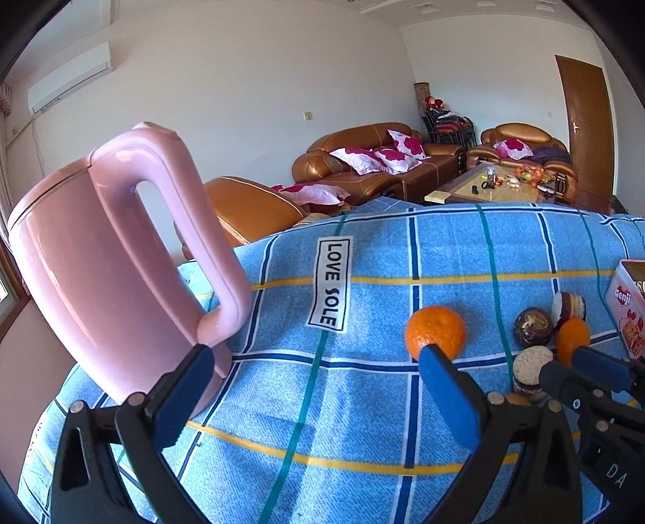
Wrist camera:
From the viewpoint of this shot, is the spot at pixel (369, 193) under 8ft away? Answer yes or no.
yes

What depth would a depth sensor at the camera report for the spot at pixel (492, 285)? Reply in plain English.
0.6ft from the camera.

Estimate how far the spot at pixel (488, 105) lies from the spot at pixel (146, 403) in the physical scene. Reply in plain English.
Looks like 14.5ft.

